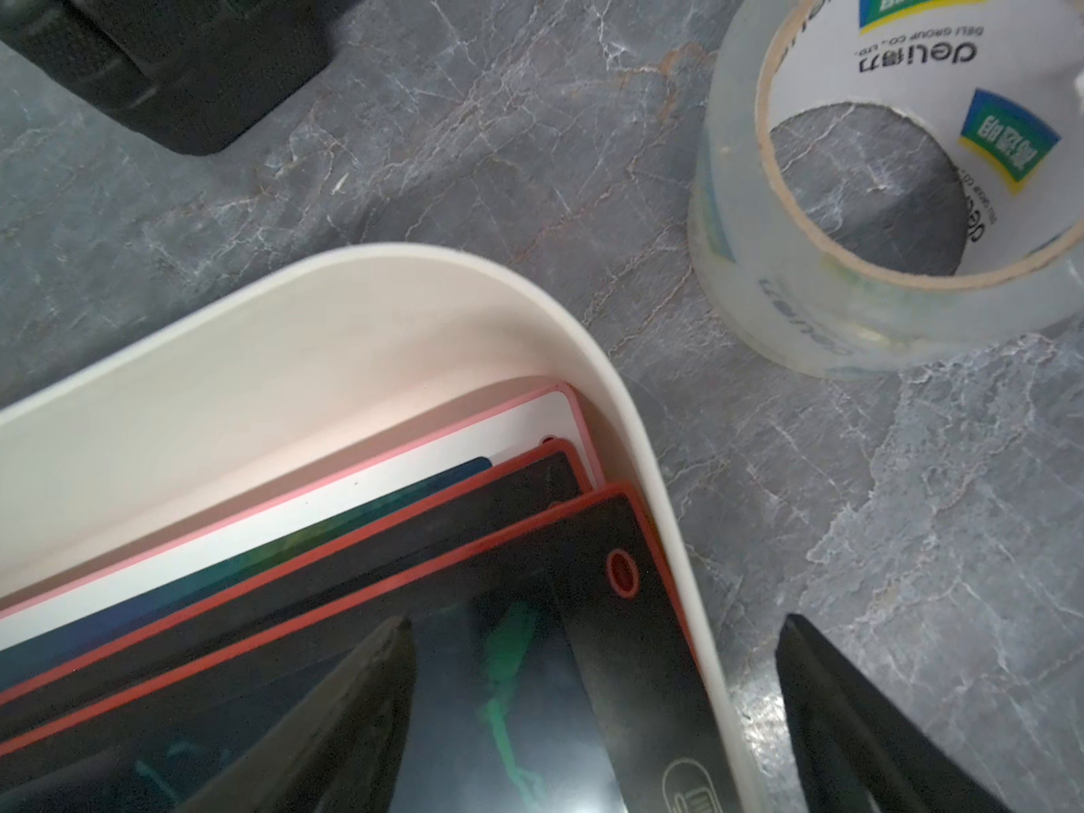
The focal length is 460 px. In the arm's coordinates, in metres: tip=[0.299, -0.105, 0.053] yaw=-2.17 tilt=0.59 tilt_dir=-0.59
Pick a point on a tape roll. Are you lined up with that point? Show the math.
Tape roll: pixel (1049, 89)
Spot straight below the gripper: (601, 593)
Offset right in the picture ~ 0.109 m
Offset up in the picture ~ 0.123 m
Picture right, in the arm's axes = (cos(yaw), sin(yaw)) = (cos(-2.17), sin(-2.17)) = (-0.564, -0.826)
Picture up, in the arm's axes = (-sin(yaw), cos(yaw)) = (0.826, -0.564)
Move = offset right * picture right + offset up * picture up = 0.109 * (-0.564, -0.826) + 0.123 * (0.826, -0.564) = (0.040, -0.159) m
Goal = tip + move = (0.299, -0.105) + (0.040, -0.159) = (0.339, -0.264) m
Distance to move = sqrt(0.040**2 + (-0.159)**2) = 0.164 m
Lined up (within 0.02 m)? 0.164 >= 0.02, so no
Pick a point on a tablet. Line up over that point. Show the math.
Tablet: pixel (515, 489)
Spot straight below the gripper: (601, 593)
Offset right in the picture ~ -0.024 m
Offset up in the picture ~ 0.030 m
Picture right, in the arm's axes = (cos(yaw), sin(yaw)) = (cos(-2.17), sin(-2.17)) = (-0.564, -0.826)
Picture up, in the arm's axes = (-sin(yaw), cos(yaw)) = (0.826, -0.564)
Move = offset right * picture right + offset up * picture up = -0.024 * (-0.564, -0.826) + 0.030 * (0.826, -0.564) = (0.038, 0.003) m
Goal = tip + move = (0.299, -0.105) + (0.038, 0.003) = (0.337, -0.102) m
Distance to move = sqrt(0.038**2 + 0.003**2) = 0.038 m
Lined up before the move (within 0.02 m)? 0.038 >= 0.02, so no
